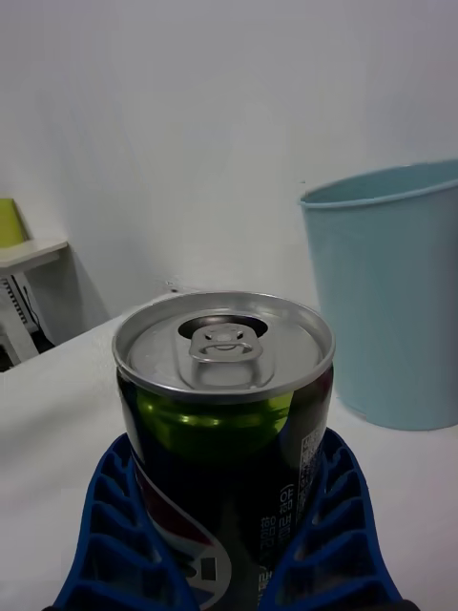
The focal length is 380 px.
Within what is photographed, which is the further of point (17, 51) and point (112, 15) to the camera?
point (17, 51)

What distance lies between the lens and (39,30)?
90.6 cm

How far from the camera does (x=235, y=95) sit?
0.535 metres

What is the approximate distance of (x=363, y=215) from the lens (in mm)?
277

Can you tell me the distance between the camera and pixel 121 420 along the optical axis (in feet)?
1.577

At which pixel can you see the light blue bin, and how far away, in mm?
[390,296], 299 mm

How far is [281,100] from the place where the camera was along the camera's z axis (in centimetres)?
48.2

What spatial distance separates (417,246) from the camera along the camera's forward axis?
0.274 metres

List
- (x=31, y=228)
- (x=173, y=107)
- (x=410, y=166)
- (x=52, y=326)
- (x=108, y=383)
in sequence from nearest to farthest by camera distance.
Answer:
(x=410, y=166) < (x=108, y=383) < (x=173, y=107) < (x=31, y=228) < (x=52, y=326)

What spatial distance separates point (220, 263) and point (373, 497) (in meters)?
0.514

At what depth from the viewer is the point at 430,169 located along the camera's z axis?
14.54 inches

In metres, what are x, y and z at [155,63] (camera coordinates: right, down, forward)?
(-0.121, -0.422, 0.639)

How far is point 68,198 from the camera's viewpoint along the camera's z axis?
4.086 feet

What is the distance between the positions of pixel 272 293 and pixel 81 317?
4.571ft

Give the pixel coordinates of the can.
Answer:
(225, 401)

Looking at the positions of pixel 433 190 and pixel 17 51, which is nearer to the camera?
pixel 433 190

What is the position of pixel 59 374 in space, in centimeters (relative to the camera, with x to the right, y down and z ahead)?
(-28.8, 11.6, 65.0)

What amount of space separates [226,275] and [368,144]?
1.231ft

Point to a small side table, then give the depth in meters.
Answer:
[24,258], 1.399 meters

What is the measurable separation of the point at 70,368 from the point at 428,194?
0.607 meters
